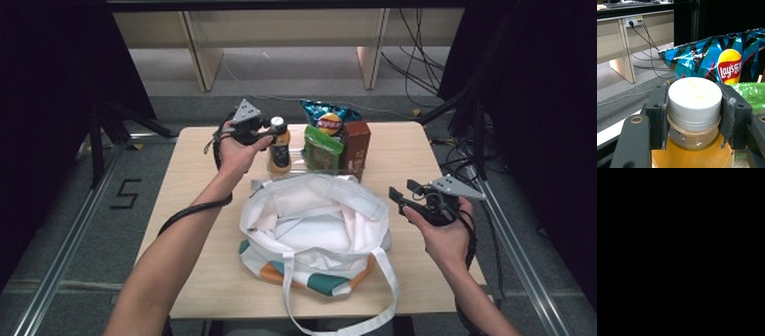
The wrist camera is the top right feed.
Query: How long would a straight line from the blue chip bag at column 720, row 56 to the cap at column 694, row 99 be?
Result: The straight-line distance between the blue chip bag at column 720, row 56 and the cap at column 694, row 99 is 136 millimetres.
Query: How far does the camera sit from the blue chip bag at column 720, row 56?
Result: From the lens, the blue chip bag at column 720, row 56 is about 205 millimetres away.
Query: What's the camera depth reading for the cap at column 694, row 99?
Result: The depth at the cap at column 694, row 99 is 85 millimetres.
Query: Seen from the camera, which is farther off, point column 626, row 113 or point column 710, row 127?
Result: Comparing point column 626, row 113 with point column 710, row 127, the object at greater depth is point column 626, row 113.
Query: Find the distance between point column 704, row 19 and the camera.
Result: The depth at point column 704, row 19 is 1261 millimetres.
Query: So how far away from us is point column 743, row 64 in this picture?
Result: The distance between the lens and point column 743, row 64 is 239 millimetres.
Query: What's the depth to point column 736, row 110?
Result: The camera's distance to point column 736, row 110 comes out to 75 millimetres.
